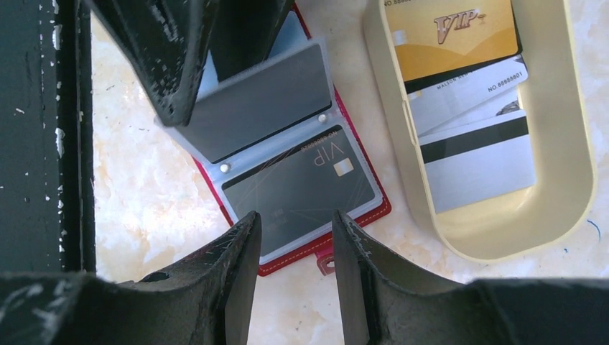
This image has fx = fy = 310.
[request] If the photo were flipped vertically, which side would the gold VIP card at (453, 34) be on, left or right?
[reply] right
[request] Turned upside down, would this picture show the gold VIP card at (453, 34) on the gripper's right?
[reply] no
